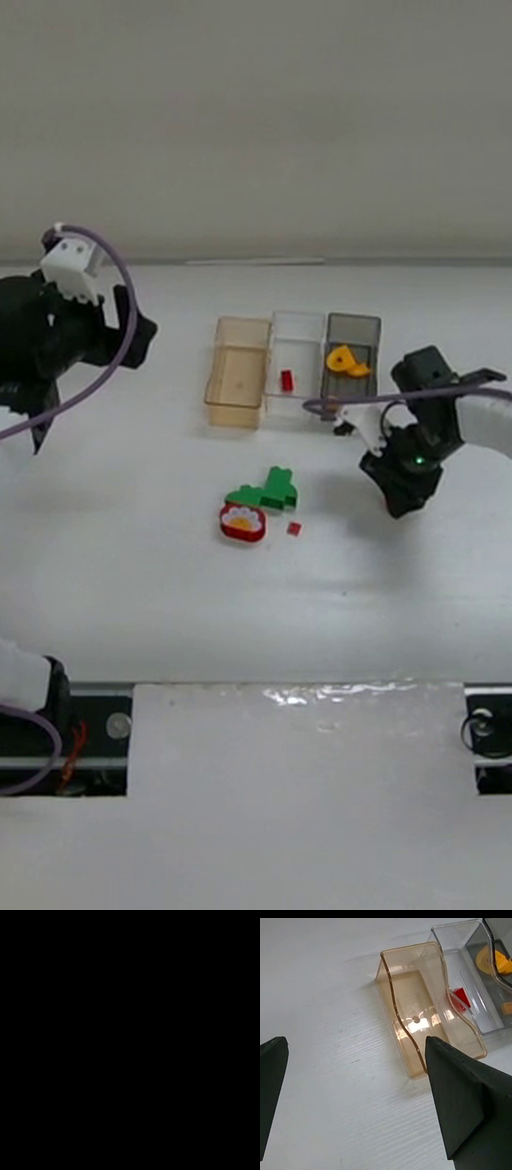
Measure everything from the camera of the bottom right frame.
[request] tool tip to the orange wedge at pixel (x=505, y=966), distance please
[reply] 0.362 m
